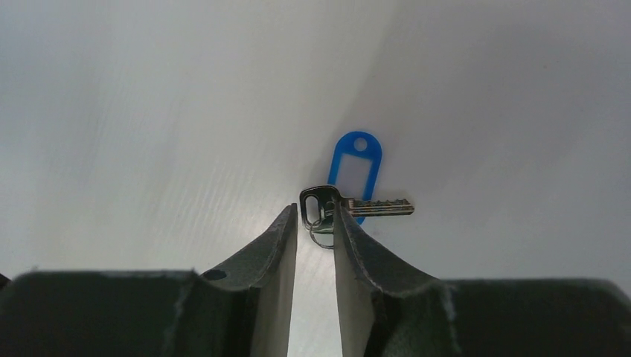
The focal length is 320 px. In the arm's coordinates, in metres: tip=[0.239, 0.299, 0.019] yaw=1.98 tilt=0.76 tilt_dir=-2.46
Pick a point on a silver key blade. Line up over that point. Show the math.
Silver key blade: at (364, 208)
Spot straight below the gripper: (319, 209)
Gap right in the image ≈ 0.023 m
Gap up in the image ≈ 0.002 m
Image right, in the arm's axes = (cos(yaw), sin(yaw)) = (cos(1.98), sin(1.98)) = (-0.398, 0.917)
Image up, in the arm's axes = (-sin(yaw), cos(yaw)) = (-0.917, -0.398)
Move = gap right * image right + gap up * image up = 0.023 * (-0.398, 0.917) + 0.002 * (-0.917, -0.398) = (-0.011, 0.020) m
Goal = tip + move = (0.239, 0.299) + (-0.011, 0.020) = (0.228, 0.319) m
Length of the move = sqrt((-0.011)^2 + 0.020^2) = 0.023 m
Lined up to begin with (within 0.02 m)? 0.023 >= 0.02, so no
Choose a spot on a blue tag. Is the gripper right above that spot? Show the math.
Blue tag: at (344, 148)
Spot straight below the gripper: (319, 209)
Gap right in the image ≈ 0.012 m
Gap up in the image ≈ 0.031 m
Image right, in the arm's axes = (cos(yaw), sin(yaw)) = (cos(1.98), sin(1.98)) = (-0.398, 0.917)
Image up, in the arm's axes = (-sin(yaw), cos(yaw)) = (-0.917, -0.398)
Move = gap right * image right + gap up * image up = 0.012 * (-0.398, 0.917) + 0.031 * (-0.917, -0.398) = (-0.033, -0.001) m
Goal = tip + move = (0.239, 0.299) + (-0.033, -0.001) = (0.206, 0.298) m
Length of the move = sqrt((-0.033)^2 + (-0.001)^2) = 0.033 m
Lined up (within 0.02 m)? 0.033 >= 0.02, so no
